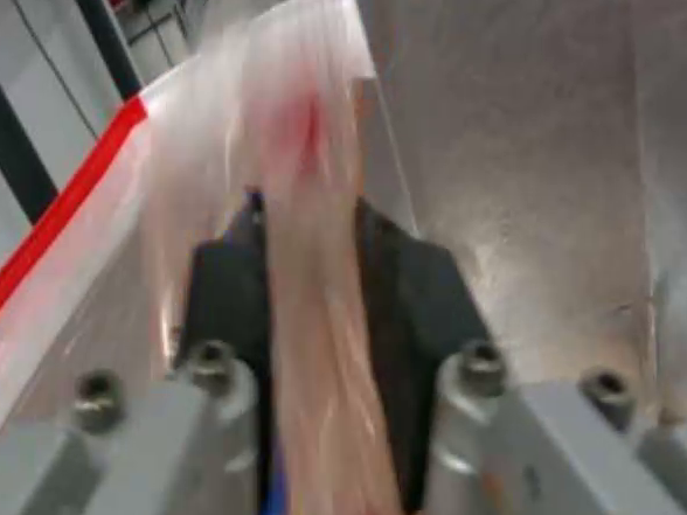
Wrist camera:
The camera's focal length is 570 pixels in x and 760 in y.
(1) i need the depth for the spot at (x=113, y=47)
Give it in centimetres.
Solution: ~123.3 centimetres
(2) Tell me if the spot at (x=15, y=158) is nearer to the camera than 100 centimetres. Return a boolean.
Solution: True
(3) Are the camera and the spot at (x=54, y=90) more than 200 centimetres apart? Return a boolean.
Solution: False
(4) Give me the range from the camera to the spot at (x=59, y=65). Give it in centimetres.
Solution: ~111.3 centimetres
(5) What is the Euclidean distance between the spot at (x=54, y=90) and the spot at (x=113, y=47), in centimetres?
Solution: ~19.7 centimetres
